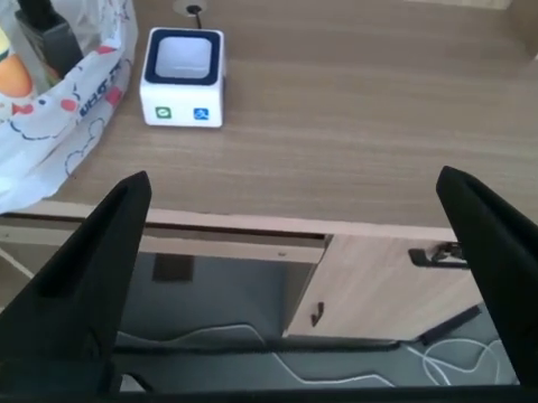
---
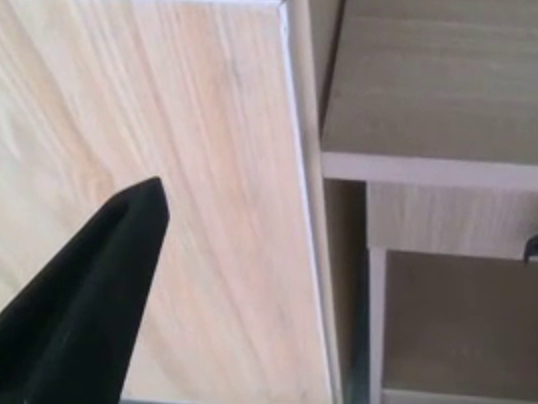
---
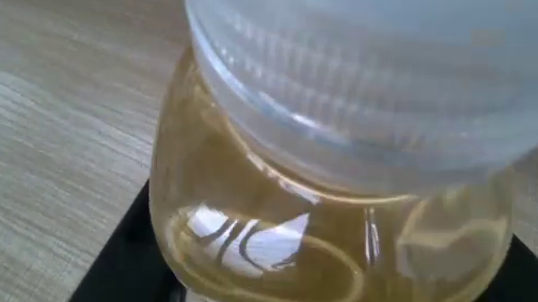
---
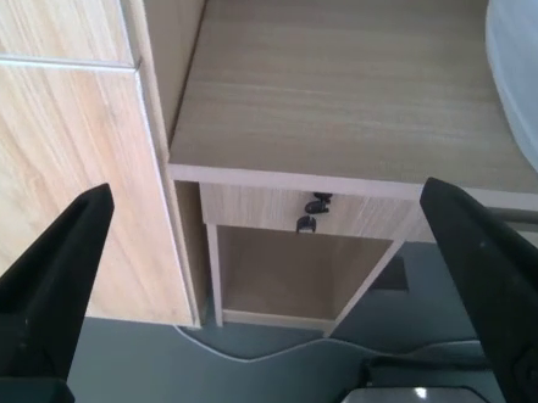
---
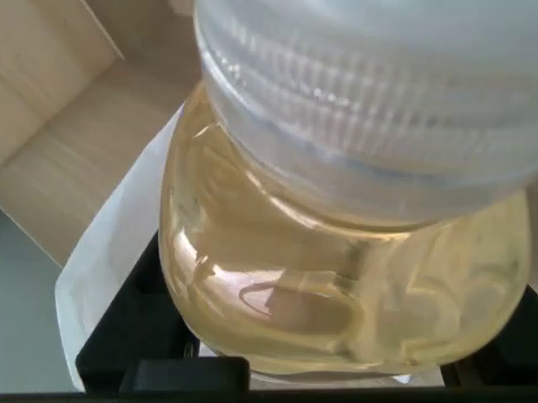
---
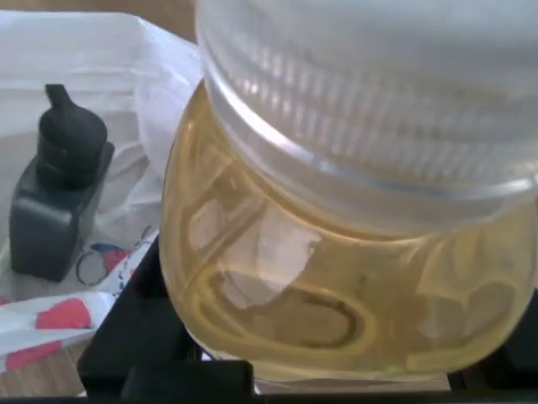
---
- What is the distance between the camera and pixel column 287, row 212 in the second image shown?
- 51.2 cm
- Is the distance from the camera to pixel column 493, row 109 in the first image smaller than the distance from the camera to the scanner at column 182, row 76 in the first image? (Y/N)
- N
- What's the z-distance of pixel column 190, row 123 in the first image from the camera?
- 44.7 cm
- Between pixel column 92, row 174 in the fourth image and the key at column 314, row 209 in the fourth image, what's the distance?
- 26.4 cm
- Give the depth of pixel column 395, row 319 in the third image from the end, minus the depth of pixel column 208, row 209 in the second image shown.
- 56.7 cm
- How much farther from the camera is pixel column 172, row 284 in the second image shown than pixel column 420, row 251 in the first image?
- 16.3 cm
